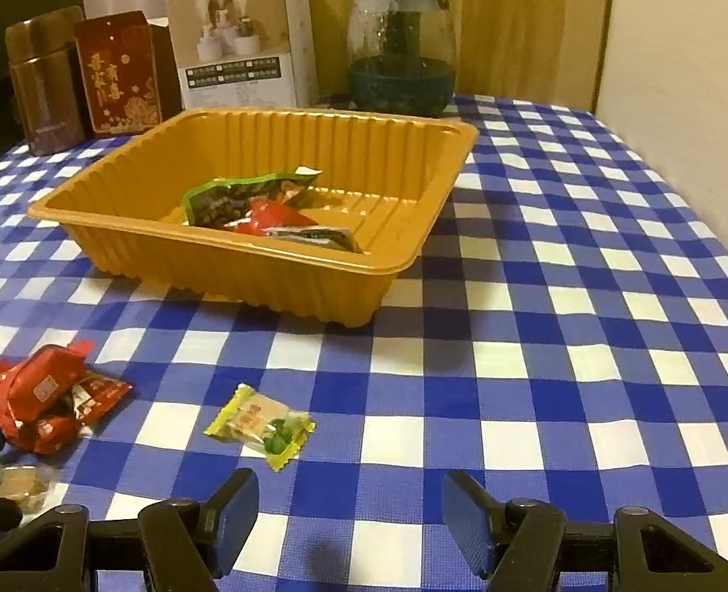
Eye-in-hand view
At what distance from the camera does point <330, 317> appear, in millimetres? 284 millimetres
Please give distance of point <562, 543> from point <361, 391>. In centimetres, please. 17.5 centimetres
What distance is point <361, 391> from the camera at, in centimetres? 24.7 centimetres
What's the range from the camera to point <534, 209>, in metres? 0.400 metres
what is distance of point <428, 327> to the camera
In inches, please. 11.2 inches
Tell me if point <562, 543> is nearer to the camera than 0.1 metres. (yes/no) yes
